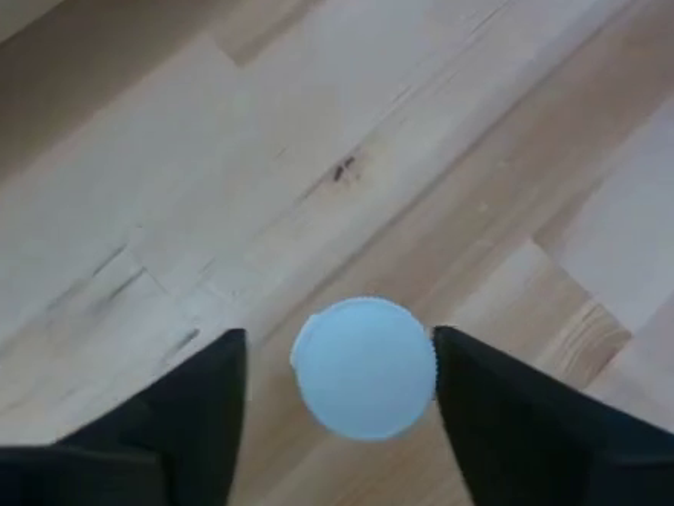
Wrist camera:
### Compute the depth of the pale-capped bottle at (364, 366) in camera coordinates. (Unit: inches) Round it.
4 inches.

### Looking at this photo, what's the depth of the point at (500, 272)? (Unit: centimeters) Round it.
16 centimeters, roughly.

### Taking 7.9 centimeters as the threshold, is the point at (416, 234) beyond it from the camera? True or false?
True.

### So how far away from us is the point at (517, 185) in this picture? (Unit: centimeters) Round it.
Roughly 17 centimeters.

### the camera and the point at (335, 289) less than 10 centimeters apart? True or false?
False.

